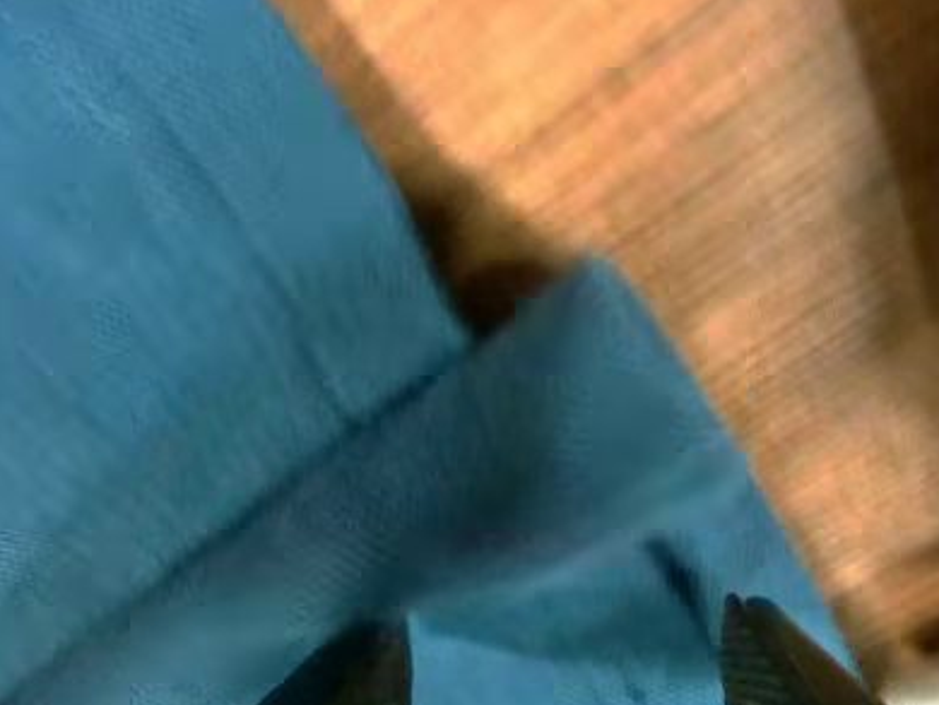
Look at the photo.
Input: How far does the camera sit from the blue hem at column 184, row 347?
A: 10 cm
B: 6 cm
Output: A
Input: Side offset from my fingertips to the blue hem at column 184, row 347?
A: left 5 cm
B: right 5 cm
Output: A
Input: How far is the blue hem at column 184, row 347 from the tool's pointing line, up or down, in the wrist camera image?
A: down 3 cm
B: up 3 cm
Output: B
